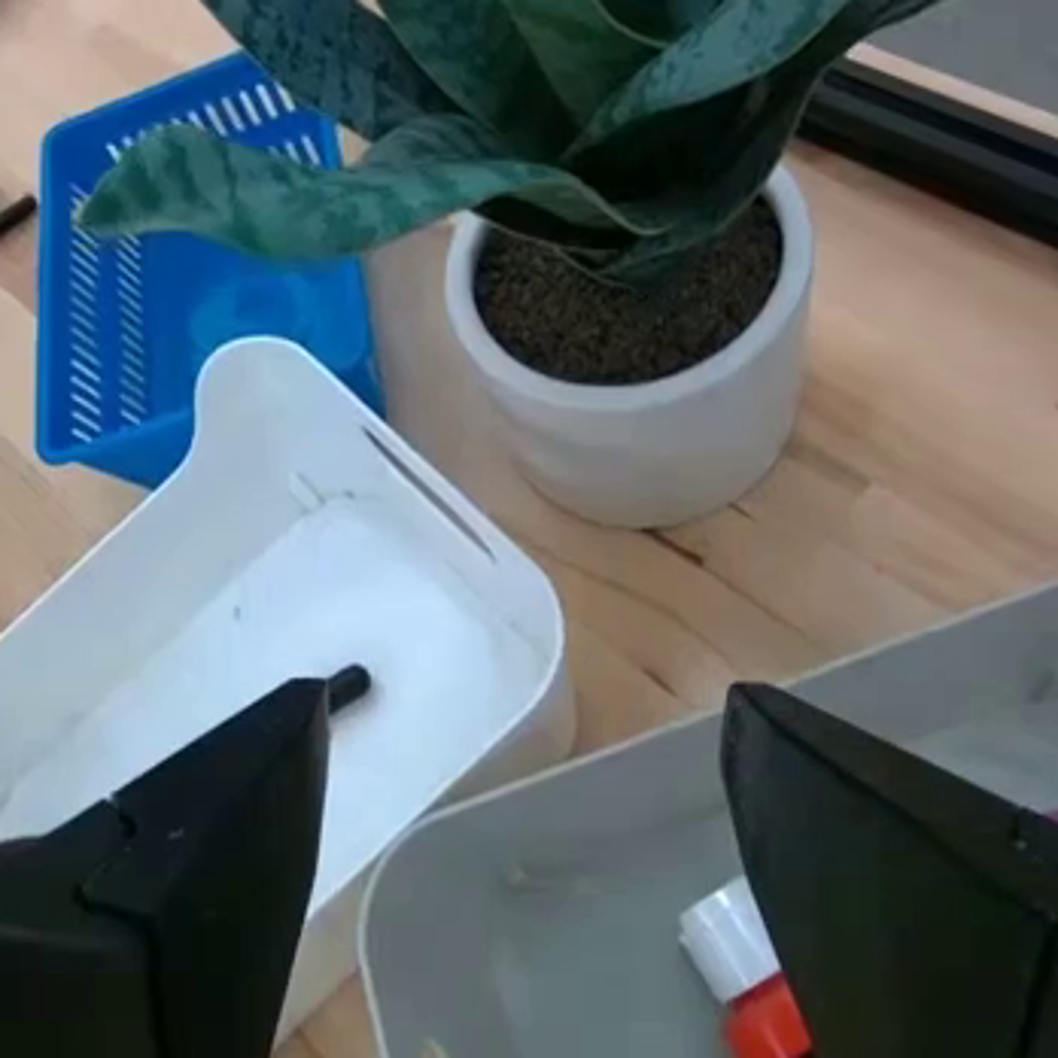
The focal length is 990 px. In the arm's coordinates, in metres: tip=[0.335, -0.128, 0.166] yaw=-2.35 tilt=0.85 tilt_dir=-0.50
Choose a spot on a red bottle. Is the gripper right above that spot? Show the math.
Red bottle: pixel (755, 1013)
Spot straight below the gripper: (667, 898)
Gap right in the picture ≈ 0.019 m
Gap up in the picture ≈ -0.028 m
Picture right, in the arm's axes = (cos(yaw), sin(yaw)) = (cos(-2.35), sin(-2.35)) = (-0.703, -0.711)
Picture up, in the arm's axes = (-sin(yaw), cos(yaw)) = (0.711, -0.703)
Move = gap right × picture right + gap up × picture up = 0.019 × (-0.703, -0.711) + (-0.028) × (0.711, -0.703) = (-0.033, 0.006) m
New position = tip + move = (0.335, -0.128) + (-0.033, 0.006) = (0.302, -0.122) m
Distance to move = √((-0.033)² + 0.006²) = 0.034 m
Lined up (within 0.02 m)? 0.034 ≥ 0.02, so no
